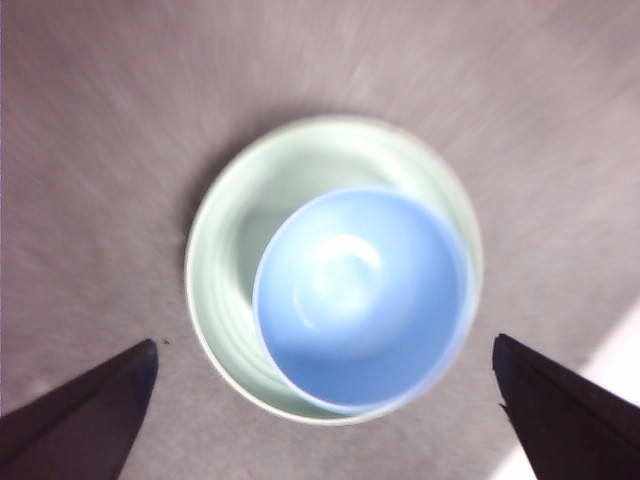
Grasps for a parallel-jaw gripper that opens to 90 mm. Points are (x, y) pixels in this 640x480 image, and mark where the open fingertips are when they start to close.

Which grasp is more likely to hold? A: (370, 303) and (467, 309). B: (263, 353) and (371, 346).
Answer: A

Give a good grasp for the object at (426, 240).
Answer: [[290, 398], [346, 302]]

